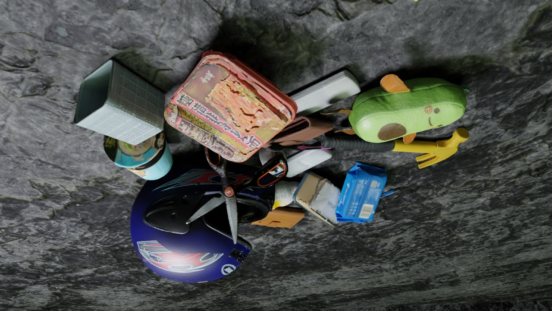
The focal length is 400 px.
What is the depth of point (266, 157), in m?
0.81
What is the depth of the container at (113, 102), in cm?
64.5
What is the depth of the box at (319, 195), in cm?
97.8
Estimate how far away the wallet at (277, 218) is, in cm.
116.2
